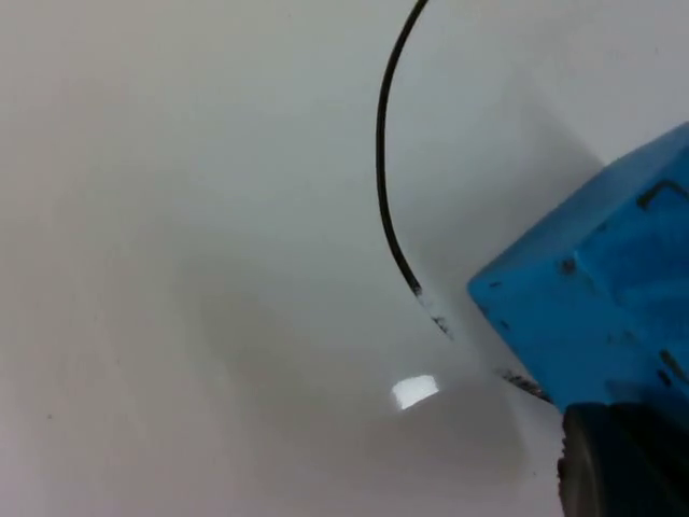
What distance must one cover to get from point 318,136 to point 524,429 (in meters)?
0.082

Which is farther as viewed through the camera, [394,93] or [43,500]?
[394,93]

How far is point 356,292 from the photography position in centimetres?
14.9

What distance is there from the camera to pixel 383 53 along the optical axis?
15.9cm

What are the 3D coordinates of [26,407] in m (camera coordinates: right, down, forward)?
(-0.066, 0.028, 0.136)

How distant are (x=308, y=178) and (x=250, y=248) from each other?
0.021 meters

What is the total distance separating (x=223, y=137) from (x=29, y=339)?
60 millimetres

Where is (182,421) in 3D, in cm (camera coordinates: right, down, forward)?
(-3.5, 3.2, 14.0)

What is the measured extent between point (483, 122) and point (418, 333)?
5.4 centimetres

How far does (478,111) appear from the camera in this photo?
0.526 feet

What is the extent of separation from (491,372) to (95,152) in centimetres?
10.1

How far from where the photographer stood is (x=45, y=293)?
0.459 ft

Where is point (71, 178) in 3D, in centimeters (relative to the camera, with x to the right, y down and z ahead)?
(-6.0, -2.0, 14.4)

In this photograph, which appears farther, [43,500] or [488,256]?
[488,256]

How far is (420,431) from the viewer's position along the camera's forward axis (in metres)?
0.147

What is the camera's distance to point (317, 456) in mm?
142

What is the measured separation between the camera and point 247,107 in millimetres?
152

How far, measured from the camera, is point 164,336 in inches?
5.58

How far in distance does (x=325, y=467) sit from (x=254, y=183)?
0.212 feet

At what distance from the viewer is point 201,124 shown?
15.0 cm
